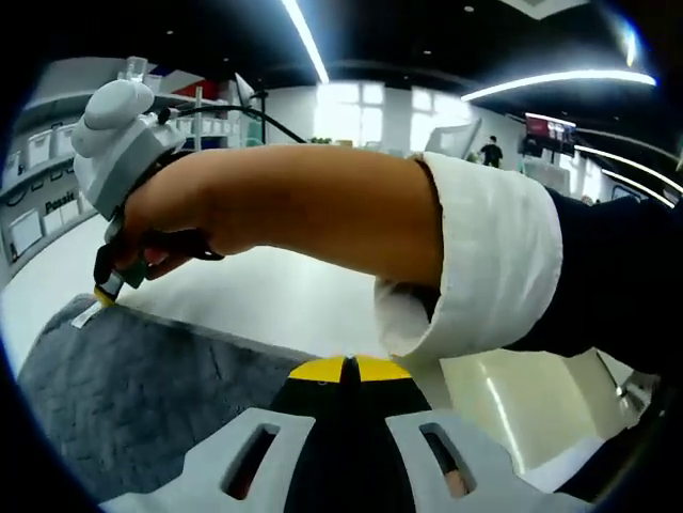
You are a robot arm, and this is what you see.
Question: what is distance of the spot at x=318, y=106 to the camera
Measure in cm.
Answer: It's 440.0 cm away.

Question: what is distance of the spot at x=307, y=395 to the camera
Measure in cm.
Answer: It's 7.3 cm away.

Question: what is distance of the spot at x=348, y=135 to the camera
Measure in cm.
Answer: It's 466.9 cm away.

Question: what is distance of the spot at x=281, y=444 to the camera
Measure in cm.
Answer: It's 4.7 cm away.

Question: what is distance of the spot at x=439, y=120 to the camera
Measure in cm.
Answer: It's 445.7 cm away.

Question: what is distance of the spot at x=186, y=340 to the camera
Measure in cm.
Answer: It's 12.1 cm away.

